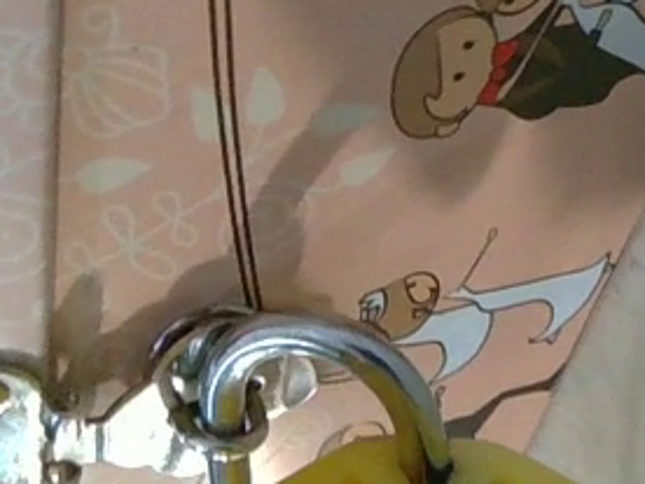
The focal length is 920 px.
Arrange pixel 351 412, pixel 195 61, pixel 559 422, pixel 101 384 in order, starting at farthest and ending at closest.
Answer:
pixel 559 422 > pixel 351 412 > pixel 101 384 > pixel 195 61

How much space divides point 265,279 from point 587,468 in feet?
0.212

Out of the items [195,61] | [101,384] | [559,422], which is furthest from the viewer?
[559,422]

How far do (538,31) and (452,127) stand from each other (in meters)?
0.013

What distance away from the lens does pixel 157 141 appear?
8.1 centimetres

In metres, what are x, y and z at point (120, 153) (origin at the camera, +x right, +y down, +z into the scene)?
(-0.017, -0.008, 0.080)

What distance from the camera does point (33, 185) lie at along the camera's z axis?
0.076 m

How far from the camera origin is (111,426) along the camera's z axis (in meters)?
0.097

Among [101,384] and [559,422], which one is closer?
[101,384]

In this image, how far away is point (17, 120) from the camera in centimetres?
7.2

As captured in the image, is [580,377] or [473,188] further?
[580,377]

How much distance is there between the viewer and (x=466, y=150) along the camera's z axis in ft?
0.314

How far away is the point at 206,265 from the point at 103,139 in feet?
0.064

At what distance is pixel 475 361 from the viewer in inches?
4.90

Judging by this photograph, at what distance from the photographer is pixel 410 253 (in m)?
0.104

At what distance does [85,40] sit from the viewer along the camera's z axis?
0.071 metres

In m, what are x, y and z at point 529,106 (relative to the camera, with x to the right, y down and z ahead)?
(0.022, -0.014, 0.095)

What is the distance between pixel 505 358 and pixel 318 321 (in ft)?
0.158

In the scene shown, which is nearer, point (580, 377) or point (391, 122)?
point (391, 122)

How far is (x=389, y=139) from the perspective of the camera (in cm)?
9.1

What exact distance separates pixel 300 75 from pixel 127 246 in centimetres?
2.3

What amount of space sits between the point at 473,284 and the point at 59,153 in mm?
55

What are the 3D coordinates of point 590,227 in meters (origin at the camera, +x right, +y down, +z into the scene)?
(0.034, -0.002, 0.114)
